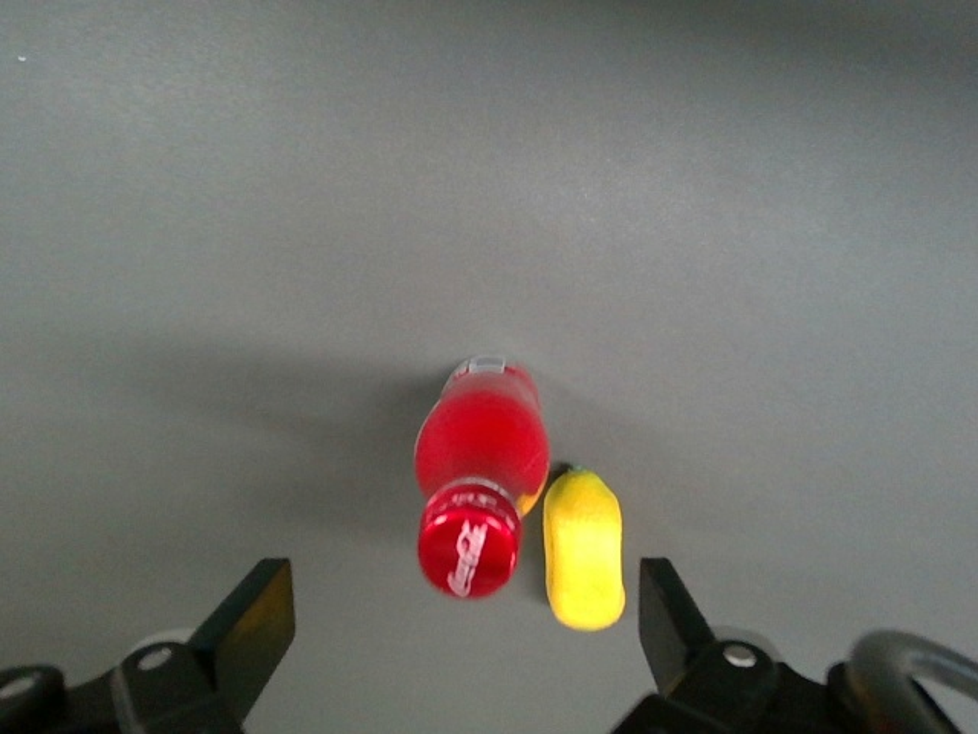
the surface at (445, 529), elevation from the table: 18 cm
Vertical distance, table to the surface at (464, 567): 18 cm
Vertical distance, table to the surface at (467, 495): 17 cm
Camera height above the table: 32 cm
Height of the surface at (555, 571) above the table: 4 cm
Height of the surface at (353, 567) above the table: 0 cm
